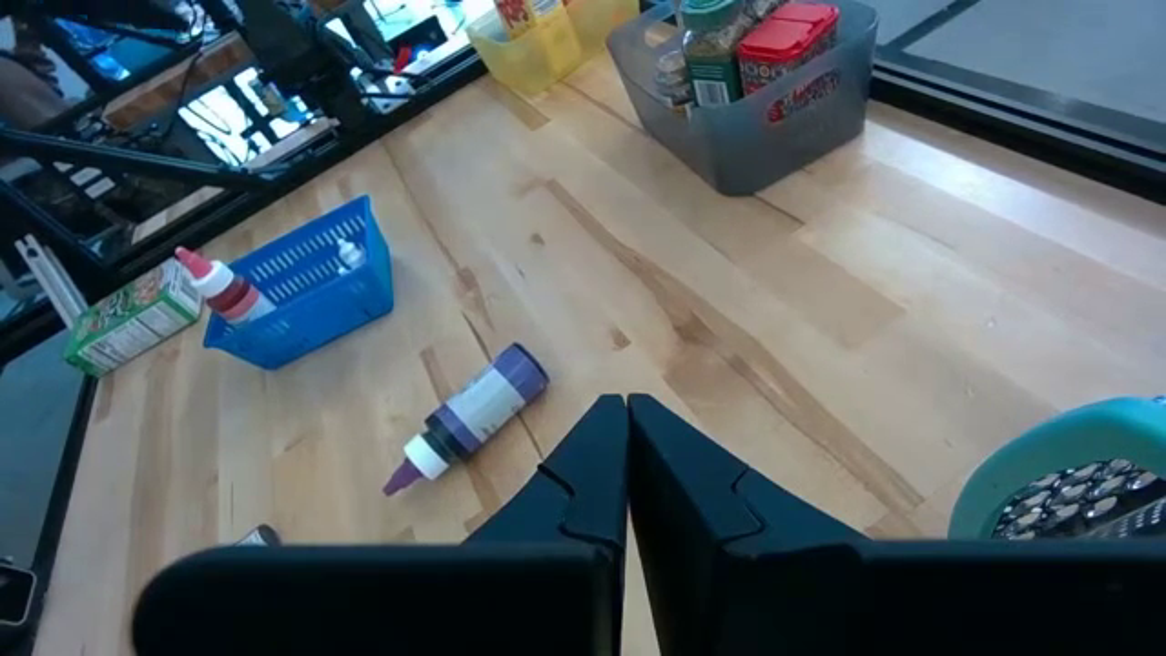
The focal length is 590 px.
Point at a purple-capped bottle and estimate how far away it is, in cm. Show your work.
Pixel: (480, 409)
Endpoints: (385, 492), (535, 360)
Size in pixels = √((535 - 385)² + (492 - 360)²) = 200 px
Physical size ≈ 12.1 cm
Depth = focal length × physical size / size in pixels = 590 × 12.1 / 200 = 35.7 cm
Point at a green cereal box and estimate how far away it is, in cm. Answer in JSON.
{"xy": [152, 308], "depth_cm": 58.3}
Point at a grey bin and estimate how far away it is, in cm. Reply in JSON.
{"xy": [742, 152], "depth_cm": 40.6}
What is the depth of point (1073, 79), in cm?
147.2
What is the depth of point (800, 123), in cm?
39.9
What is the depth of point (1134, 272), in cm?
30.0
